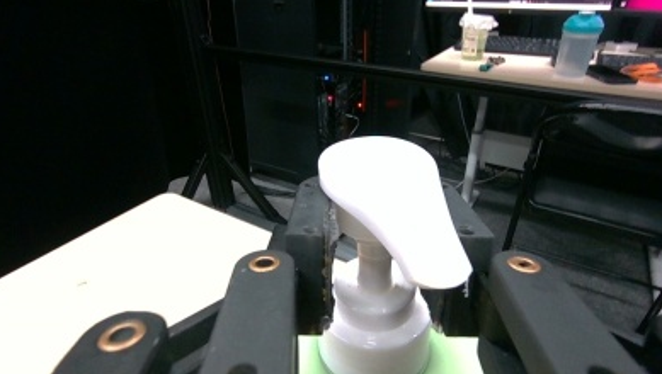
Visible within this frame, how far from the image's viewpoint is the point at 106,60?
1.307 meters

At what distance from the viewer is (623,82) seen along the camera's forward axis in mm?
886

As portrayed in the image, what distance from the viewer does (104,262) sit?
1.812ft

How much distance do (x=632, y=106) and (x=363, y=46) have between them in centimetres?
149.4

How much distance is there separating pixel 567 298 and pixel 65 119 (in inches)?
59.69

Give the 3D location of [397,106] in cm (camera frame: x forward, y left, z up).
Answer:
(161.3, -29.3, 35.5)

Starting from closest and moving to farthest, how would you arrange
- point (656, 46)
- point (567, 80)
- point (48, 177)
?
point (567, 80)
point (48, 177)
point (656, 46)

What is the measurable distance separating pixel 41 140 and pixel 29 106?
11.0 cm

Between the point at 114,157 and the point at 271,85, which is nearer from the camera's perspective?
the point at 114,157

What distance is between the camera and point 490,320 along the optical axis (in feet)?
0.233

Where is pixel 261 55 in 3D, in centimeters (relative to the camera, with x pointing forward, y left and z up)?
(126.5, 23.7, 45.1)

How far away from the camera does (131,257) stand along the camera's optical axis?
0.562 m

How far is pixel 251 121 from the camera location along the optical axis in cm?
175.4

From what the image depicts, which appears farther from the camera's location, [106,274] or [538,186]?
[538,186]

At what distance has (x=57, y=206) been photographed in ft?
4.231

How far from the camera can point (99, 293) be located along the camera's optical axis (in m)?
0.502

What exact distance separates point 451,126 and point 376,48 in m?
0.581

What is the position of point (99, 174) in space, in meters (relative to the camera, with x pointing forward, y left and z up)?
(1.397, 0.863, 0.048)

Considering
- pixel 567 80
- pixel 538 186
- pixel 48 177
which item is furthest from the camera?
pixel 48 177

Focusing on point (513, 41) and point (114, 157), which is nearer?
point (513, 41)

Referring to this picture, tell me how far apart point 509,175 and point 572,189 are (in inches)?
36.54

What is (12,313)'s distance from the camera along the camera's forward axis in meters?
0.478

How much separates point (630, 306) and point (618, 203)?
18.65 inches
